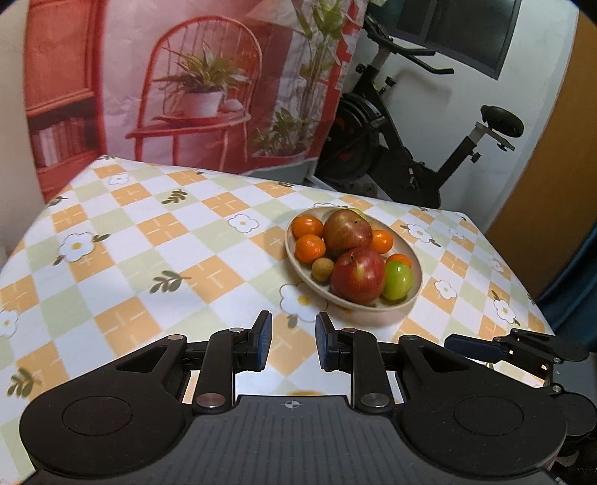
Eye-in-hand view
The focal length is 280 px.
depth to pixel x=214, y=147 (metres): 0.895
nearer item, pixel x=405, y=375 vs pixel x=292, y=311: pixel x=405, y=375
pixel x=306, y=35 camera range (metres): 0.817
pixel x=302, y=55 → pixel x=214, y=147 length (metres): 0.501
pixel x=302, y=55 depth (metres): 0.879
